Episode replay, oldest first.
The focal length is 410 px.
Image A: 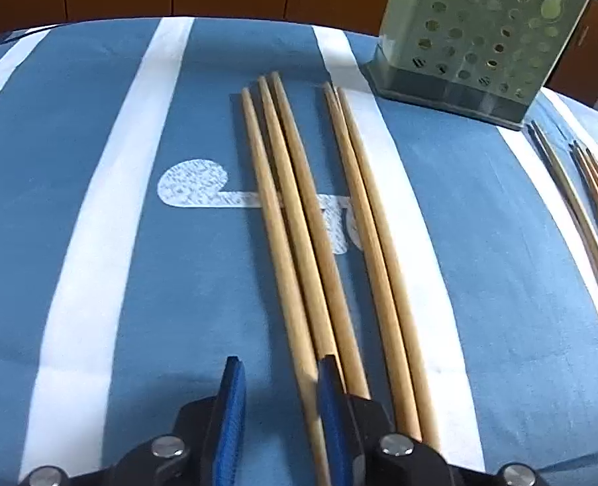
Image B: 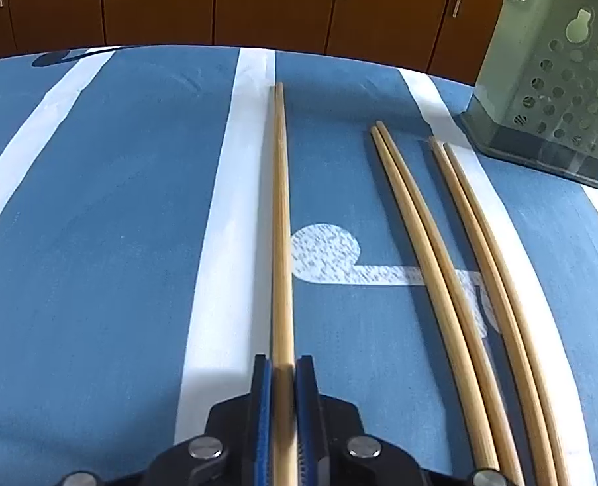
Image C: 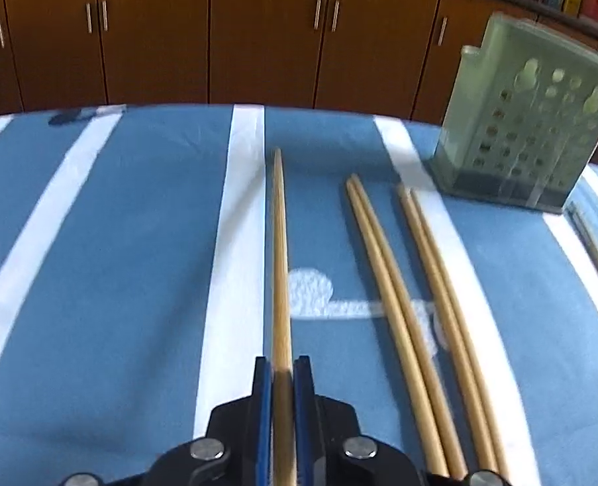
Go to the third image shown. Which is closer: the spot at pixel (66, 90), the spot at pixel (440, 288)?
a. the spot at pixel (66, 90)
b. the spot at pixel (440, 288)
b
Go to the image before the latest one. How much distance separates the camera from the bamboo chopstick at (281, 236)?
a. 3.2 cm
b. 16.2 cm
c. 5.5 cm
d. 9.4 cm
b
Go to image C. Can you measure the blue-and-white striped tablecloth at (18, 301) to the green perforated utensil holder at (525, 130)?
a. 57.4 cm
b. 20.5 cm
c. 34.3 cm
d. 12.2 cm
c
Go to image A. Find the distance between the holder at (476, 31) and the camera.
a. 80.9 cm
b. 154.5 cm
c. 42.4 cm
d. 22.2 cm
d
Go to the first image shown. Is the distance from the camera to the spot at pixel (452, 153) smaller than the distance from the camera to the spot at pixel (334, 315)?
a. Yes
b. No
b
